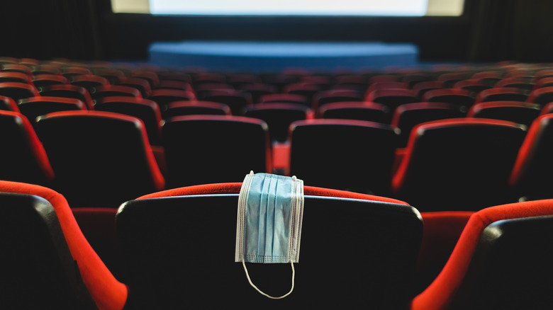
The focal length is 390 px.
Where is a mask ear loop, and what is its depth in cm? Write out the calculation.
Location: (266, 294)
Edge pixels: (246, 277), (293, 288)
Apparent size = sqrt((293 - 246)^2 + (288 - 277)^2) = 48 px
Actual size ≈ 7.2 cm
Depth = focal length * actual size / apparent size = 390 * 7.2 / 48 = 58.5 cm
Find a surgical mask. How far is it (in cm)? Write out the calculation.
Location: (269, 221)
Edge pixels: (263, 294), (273, 174)
Apparent size = sqrt((273 - 263)^2 + (294 - 174)^2) = 120 px
Actual size ≈ 18.1 cm
Depth = focal length * actual size / apparent size = 390 * 18.1 / 120 = 58.8 cm
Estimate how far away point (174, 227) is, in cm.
59.0
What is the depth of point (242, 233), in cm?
58.6
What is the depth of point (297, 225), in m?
0.582
